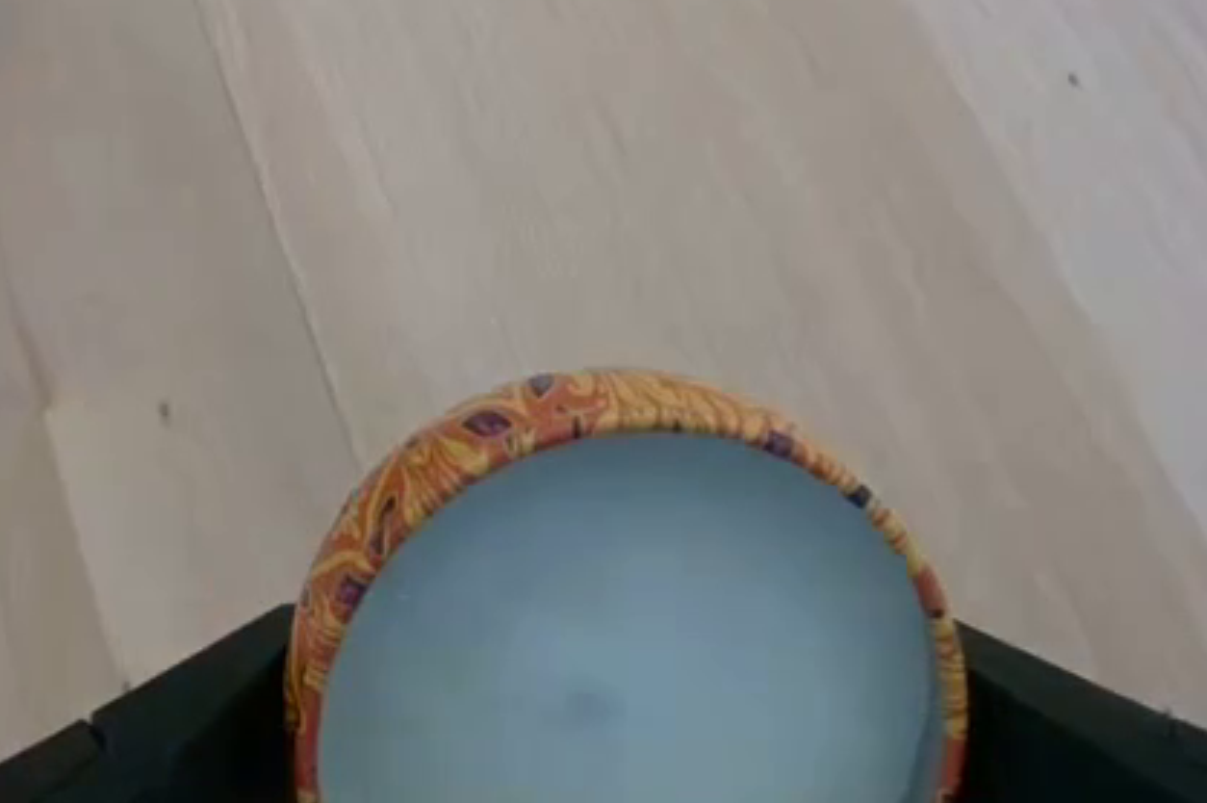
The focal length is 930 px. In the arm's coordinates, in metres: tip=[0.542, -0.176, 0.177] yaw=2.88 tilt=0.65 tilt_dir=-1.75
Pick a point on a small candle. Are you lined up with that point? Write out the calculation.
Small candle: pixel (622, 717)
Where the gripper would land if lowered straight down: (585, 638)
Error right in the picture ≈ 0.003 m
Error up in the picture ≈ -0.010 m
Picture right, in the arm's axes = (cos(yaw), sin(yaw)) = (cos(2.88), sin(2.88)) = (-0.966, 0.259)
Picture up, in the arm's axes = (-sin(yaw), cos(yaw)) = (-0.259, -0.966)
Move = error right × picture right + error up × picture up = 0.003 × (-0.966, 0.259) + (-0.010) × (-0.259, -0.966) = (0.000, 0.010) m
New position = tip + move = (0.542, -0.176) + (0.000, 0.010) = (0.542, -0.166) m
Distance to move = √(0.000² + 0.010²) = 0.010 m
Lined up (within 0.02 m)? 0.010 < 0.02, so yes
